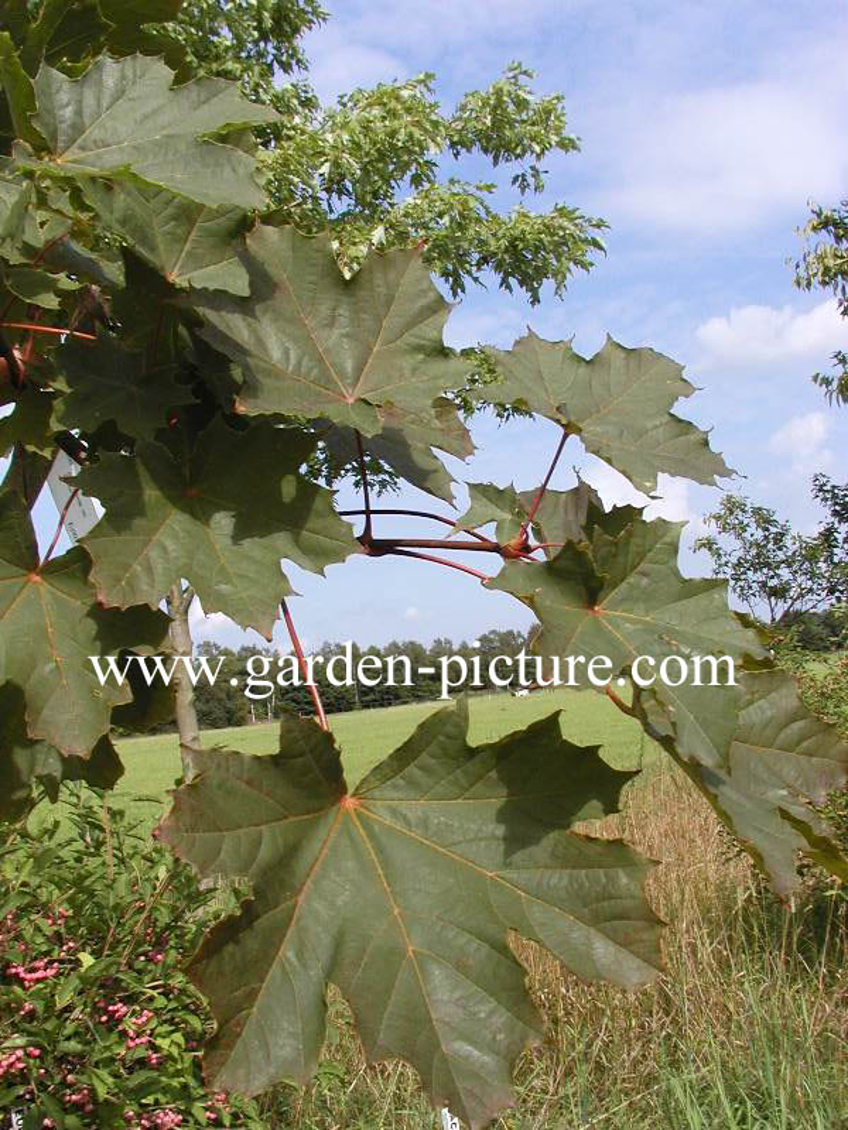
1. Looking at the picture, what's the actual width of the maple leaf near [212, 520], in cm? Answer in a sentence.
The span of the maple leaf near [212, 520] from edge to edge is 13.1 centimetres.
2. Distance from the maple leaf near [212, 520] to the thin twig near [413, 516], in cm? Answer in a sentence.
The 3D distance between the thin twig near [413, 516] and the maple leaf near [212, 520] comes to 14.9 centimetres.
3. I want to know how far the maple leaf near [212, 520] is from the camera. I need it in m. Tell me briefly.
The depth of the maple leaf near [212, 520] is 0.779 metres.
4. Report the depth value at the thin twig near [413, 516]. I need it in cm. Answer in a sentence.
The distance between the lens and the thin twig near [413, 516] is 88.6 centimetres.
